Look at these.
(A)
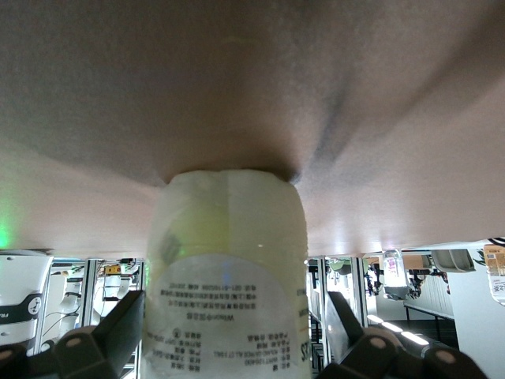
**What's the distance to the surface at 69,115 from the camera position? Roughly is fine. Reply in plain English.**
From the viewpoint of this photo, the surface at 69,115 is 80 millimeters away.

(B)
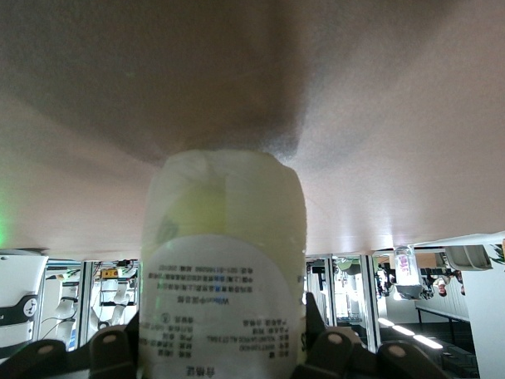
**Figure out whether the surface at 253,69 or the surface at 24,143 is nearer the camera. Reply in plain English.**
Of the surface at 24,143 and the surface at 253,69, the one in front from the camera's view is the surface at 253,69.

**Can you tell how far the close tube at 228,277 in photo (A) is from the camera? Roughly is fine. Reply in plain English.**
Seen from the camera, the close tube at 228,277 in photo (A) lies at a depth of 108 millimeters.

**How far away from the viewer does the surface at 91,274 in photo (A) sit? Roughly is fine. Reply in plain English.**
Relative to the camera, the surface at 91,274 in photo (A) sits at a depth of 1356 millimeters.

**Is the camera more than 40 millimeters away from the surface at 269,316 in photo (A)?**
yes

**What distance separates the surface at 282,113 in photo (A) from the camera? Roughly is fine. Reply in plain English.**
The surface at 282,113 in photo (A) is at a depth of 82 millimeters.

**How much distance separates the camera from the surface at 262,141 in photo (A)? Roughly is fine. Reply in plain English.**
In camera coordinates, the surface at 262,141 in photo (A) has a depth of 100 millimeters.

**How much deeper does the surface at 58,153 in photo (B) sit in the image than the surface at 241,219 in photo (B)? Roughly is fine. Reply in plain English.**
The depth gap between the surface at 241,219 in photo (B) and the farther surface at 58,153 in photo (B) is 28 millimeters.

